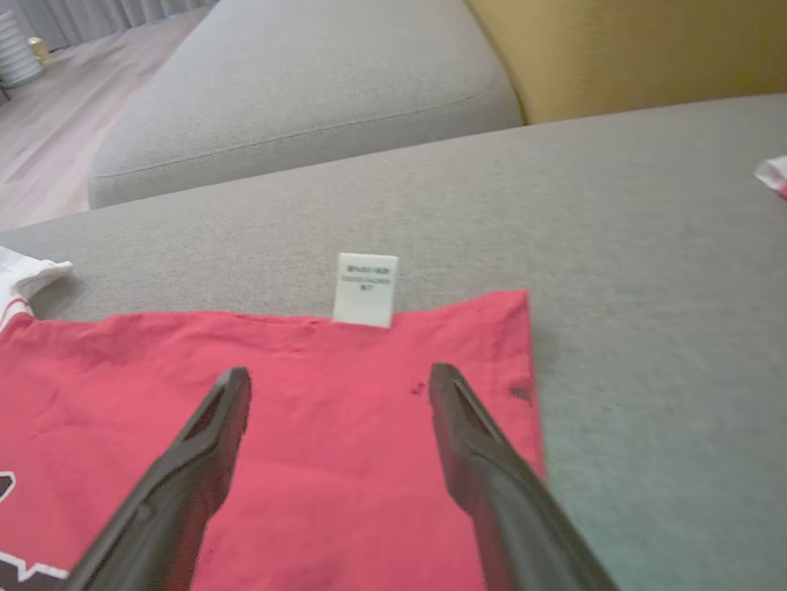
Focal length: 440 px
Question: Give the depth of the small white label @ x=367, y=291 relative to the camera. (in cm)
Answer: 20.9 centimeters

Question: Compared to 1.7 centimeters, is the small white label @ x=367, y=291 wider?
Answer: yes

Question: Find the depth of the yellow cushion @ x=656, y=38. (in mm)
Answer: 364 millimeters

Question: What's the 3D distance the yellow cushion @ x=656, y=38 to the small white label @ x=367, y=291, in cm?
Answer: 38.3 centimeters

